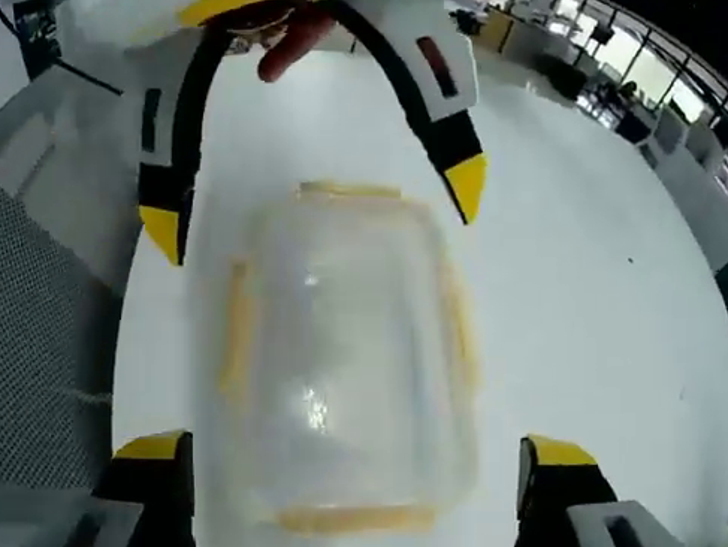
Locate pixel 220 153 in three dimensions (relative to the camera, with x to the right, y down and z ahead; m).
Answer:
(-0.152, -0.133, 0.300)

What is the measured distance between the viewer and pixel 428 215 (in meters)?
0.296

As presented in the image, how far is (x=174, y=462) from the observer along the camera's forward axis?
68mm

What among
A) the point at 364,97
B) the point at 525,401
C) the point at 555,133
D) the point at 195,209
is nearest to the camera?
the point at 525,401

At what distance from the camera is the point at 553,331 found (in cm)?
25.4

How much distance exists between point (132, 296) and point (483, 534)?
0.320 m

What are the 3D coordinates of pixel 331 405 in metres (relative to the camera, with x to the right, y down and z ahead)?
(-0.021, 0.085, 0.191)

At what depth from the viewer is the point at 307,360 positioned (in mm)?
204

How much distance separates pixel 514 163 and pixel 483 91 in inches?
10.18

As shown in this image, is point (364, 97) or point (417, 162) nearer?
point (417, 162)

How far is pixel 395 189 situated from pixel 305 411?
0.727 feet

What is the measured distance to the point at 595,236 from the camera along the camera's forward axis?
0.353 meters

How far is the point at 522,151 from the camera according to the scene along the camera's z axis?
1.379 ft

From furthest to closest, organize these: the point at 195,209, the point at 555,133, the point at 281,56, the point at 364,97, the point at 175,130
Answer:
1. the point at 555,133
2. the point at 364,97
3. the point at 195,209
4. the point at 281,56
5. the point at 175,130

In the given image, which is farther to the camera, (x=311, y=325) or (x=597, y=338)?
(x=597, y=338)

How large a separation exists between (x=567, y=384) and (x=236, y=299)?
286mm

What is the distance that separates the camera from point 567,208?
368 mm

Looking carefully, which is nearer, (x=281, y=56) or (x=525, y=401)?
(x=281, y=56)

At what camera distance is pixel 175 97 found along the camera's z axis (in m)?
0.084

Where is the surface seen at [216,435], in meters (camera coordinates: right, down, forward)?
(-0.093, 0.102, 0.166)

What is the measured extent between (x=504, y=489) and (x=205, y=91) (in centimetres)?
29.1

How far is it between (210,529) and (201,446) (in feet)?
0.190

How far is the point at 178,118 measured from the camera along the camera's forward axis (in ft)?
0.303
